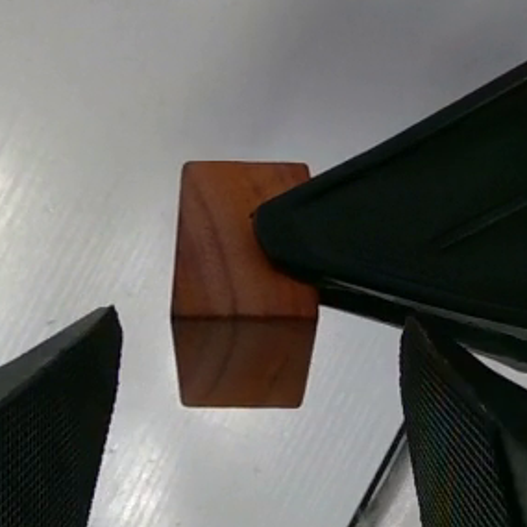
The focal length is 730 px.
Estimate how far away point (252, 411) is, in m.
0.331
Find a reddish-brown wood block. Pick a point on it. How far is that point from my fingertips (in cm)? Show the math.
Where the fingertips would meet: pixel (255, 325), depth ≈ 14.9 cm
Reddish-brown wood block: pixel (243, 317), depth ≈ 14.3 cm
Forward = object depth - fingertip depth = 14.3 - 14.9 = -0.6 cm
Right of the fingertips ≈ -0.2 cm
Down from the fingertips ≈ -0.2 cm
Distance = √(forward² + right² + down²) = √((-0.6)² + (-0.2)² + (-0.2)²) = 0.7 cm
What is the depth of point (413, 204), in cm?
14.7
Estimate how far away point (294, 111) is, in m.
0.314
